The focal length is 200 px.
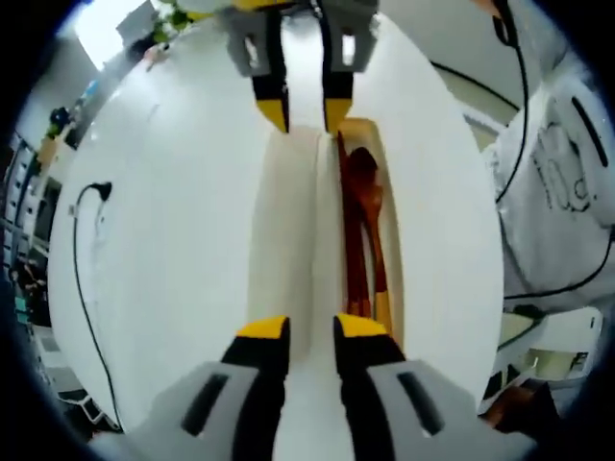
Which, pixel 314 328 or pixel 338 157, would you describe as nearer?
pixel 314 328

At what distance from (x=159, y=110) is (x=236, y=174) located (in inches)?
11.10

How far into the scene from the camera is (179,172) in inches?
8.02

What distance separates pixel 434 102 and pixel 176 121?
16.07 inches

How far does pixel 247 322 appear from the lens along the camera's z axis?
0.519 feet

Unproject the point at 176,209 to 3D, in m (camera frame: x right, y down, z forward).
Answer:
(-0.155, -0.021, 0.190)

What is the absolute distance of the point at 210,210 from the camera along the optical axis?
187 mm

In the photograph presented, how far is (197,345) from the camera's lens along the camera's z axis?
0.15m

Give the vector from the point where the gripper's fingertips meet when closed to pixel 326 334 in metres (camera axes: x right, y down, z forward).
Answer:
(0.014, 0.039, 0.029)

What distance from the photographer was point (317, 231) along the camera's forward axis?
0.580ft

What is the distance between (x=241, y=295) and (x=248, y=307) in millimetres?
13

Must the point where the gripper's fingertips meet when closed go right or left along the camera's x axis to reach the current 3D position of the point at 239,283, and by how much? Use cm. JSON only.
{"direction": "left", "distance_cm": 6.3}

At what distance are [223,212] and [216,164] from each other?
0.205 ft

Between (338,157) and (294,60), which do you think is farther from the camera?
(294,60)

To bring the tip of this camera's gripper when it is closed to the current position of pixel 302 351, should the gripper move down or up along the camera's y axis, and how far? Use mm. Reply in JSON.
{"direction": "down", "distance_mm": 56}

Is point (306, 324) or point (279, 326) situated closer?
point (279, 326)

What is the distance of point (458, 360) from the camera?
0.13 m

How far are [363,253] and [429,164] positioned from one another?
13.1cm

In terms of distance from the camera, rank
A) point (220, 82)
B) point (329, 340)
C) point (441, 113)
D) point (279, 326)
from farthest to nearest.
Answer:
point (220, 82)
point (441, 113)
point (329, 340)
point (279, 326)

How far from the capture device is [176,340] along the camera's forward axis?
0.15 meters

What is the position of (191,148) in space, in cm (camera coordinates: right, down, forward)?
(-15.8, -10.4, 21.3)

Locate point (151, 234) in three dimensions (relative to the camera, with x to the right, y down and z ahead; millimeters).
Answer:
(-194, 8, 184)

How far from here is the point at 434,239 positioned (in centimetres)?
17.0

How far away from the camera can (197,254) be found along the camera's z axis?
6.90 inches

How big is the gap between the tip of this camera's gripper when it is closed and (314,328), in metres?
0.05

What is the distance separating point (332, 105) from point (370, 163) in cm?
7.0

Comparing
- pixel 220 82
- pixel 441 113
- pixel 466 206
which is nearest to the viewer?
pixel 466 206
